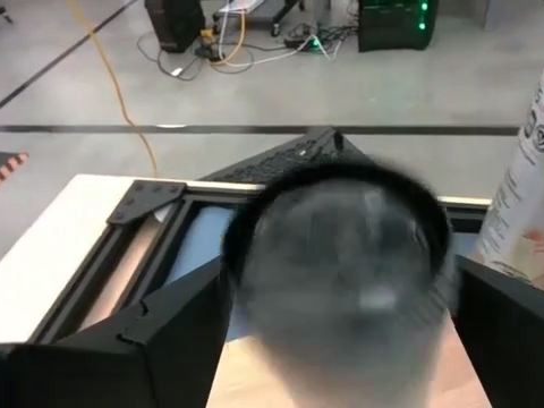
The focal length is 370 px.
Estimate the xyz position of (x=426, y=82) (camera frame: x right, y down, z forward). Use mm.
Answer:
(841, -661, 1919)

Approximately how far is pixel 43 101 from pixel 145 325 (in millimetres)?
2774

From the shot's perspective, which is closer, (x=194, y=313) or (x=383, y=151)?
(x=194, y=313)

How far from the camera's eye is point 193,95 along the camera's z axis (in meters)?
2.181

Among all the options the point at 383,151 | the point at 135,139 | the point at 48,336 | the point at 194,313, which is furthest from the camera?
the point at 135,139

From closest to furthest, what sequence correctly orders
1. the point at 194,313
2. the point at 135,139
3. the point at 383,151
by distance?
1. the point at 194,313
2. the point at 383,151
3. the point at 135,139

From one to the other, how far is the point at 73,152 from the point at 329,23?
1770 mm

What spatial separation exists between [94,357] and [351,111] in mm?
1891

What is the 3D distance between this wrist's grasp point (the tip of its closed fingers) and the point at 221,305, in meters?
0.036

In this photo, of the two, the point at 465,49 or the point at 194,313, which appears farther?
the point at 465,49

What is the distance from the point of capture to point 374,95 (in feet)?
6.203

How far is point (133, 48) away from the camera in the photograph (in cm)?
279.2

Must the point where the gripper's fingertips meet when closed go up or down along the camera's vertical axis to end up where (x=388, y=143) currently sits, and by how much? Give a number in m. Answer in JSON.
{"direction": "up", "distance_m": 0.294}

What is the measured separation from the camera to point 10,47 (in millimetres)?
3121

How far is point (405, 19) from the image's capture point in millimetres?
2071

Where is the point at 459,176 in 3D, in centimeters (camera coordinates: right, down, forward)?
(75.9, -11.2, 141.6)

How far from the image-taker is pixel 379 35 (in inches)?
85.22

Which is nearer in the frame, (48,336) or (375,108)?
(48,336)

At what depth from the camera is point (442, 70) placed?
1.981 meters

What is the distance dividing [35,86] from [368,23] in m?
2.179

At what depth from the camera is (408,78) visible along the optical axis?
1972mm

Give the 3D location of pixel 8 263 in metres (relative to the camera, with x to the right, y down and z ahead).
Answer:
(-0.244, 0.056, 0.362)

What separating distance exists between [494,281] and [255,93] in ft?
6.944

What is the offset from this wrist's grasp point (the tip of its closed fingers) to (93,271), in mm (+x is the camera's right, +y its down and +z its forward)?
(-172, 38, 220)

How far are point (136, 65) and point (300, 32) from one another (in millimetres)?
1131

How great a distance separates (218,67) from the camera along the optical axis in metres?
2.380

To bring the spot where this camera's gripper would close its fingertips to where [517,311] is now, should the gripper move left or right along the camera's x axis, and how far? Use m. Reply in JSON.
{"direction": "right", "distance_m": 0.030}
